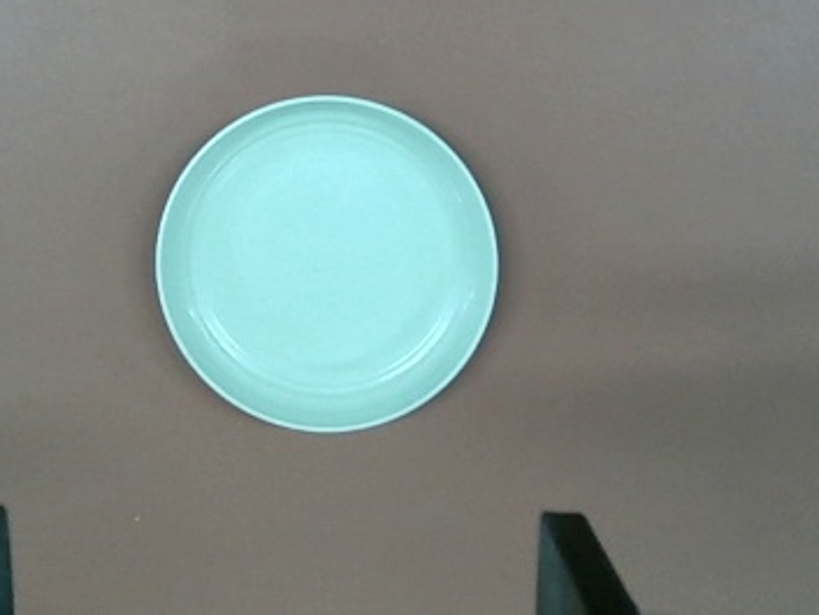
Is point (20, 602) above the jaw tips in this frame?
no
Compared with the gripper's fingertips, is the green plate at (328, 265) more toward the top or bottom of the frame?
top
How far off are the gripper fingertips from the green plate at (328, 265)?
379 millimetres
